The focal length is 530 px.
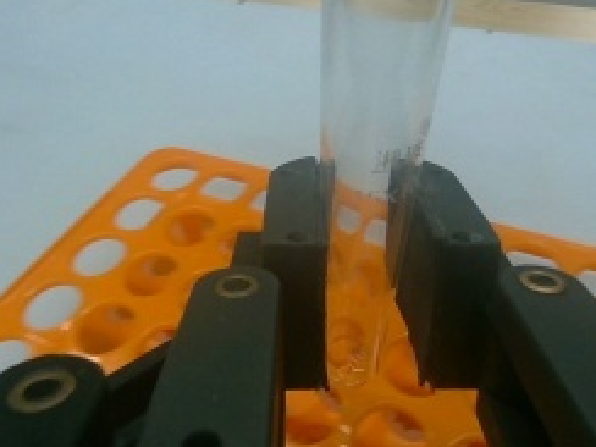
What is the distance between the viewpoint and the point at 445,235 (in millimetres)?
76

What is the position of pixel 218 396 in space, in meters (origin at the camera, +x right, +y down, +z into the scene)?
(-0.008, 0.018, 0.056)

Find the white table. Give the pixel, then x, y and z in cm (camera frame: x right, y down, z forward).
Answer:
(108,64), at (-13.6, -11.4, 38.3)

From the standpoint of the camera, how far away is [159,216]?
7.69 inches

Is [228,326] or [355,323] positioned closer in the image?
[228,326]

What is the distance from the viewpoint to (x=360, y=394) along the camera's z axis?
0.138 meters

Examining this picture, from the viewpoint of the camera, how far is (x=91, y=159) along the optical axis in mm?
305

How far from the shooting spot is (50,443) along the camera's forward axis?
2.09 inches

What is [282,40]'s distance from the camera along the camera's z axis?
0.385 m

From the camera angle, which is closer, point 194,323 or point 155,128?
point 194,323

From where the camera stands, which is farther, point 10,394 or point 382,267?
point 382,267

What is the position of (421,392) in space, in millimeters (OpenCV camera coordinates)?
(32, 44, 137)

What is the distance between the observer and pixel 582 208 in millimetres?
240

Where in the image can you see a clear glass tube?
[387,101]

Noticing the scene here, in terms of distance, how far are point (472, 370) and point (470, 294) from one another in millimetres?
14

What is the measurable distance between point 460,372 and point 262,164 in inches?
8.55

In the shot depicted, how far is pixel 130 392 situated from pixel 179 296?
10.0 centimetres

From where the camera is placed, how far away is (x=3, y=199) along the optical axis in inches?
11.35

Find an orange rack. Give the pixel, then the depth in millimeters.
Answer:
(108, 272), 179 millimeters
